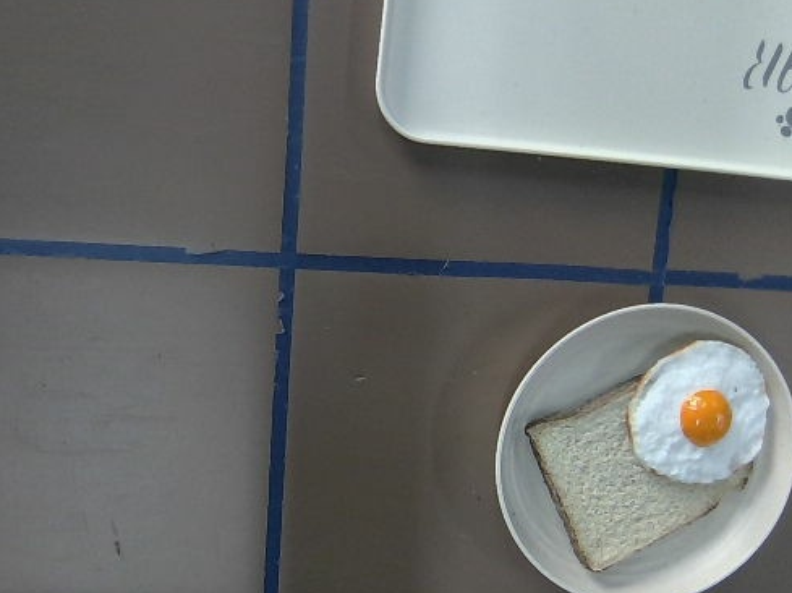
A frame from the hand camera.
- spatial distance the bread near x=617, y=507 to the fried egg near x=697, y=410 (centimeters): 8.0
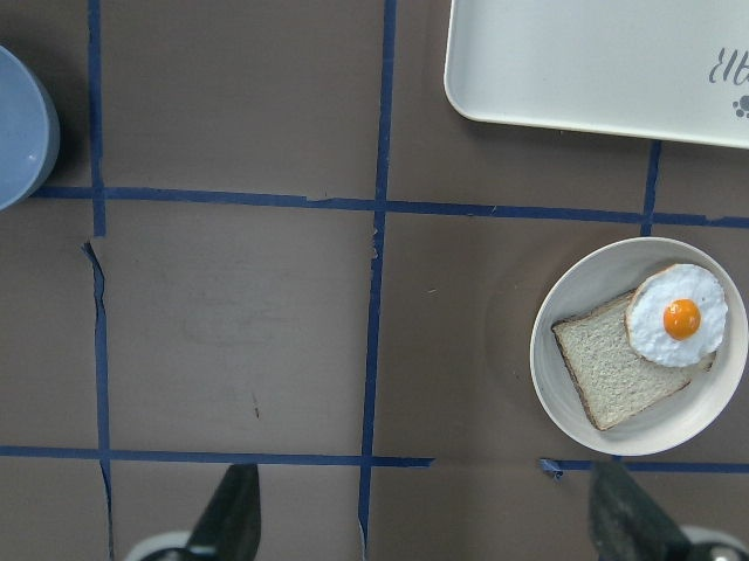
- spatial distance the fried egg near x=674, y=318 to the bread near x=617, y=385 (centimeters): 7.8
